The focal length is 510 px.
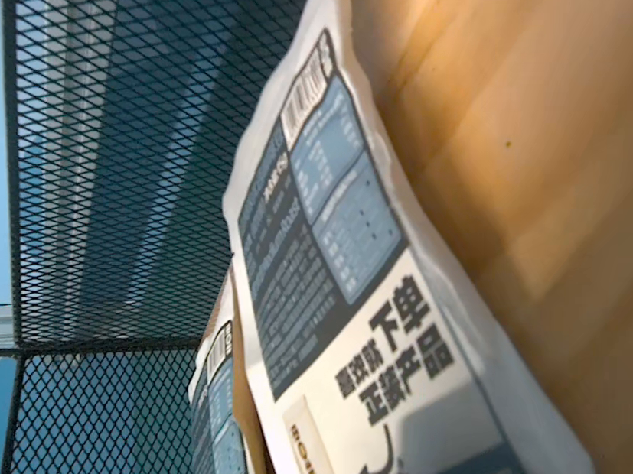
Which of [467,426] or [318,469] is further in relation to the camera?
[318,469]

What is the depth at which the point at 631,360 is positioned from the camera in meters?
0.06

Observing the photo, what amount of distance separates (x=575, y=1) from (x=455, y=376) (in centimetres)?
5.6

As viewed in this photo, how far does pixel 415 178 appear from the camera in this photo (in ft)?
0.35

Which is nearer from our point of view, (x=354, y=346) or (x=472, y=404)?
(x=472, y=404)

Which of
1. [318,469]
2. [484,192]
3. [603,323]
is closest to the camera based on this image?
[603,323]

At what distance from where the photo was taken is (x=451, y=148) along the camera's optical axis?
0.318 feet

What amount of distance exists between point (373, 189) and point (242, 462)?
101mm

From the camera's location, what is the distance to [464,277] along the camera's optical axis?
8.4cm

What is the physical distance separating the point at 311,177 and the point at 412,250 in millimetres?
37

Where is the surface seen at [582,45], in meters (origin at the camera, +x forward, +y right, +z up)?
(0.071, 0.039, 0.026)

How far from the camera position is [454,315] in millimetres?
81

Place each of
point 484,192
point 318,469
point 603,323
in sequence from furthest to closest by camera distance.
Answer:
point 318,469 → point 484,192 → point 603,323

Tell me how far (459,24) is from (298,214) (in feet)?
0.17

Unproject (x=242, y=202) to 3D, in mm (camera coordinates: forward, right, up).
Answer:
(156, -21, 10)

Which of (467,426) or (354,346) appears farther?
(354,346)

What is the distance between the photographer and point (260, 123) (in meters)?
0.15

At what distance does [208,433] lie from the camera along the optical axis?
19.0 cm

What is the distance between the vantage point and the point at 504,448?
73mm

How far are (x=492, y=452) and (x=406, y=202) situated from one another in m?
0.04

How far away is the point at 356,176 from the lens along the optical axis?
10.3 cm

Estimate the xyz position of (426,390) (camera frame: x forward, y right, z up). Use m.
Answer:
(0.086, 0.019, -0.024)
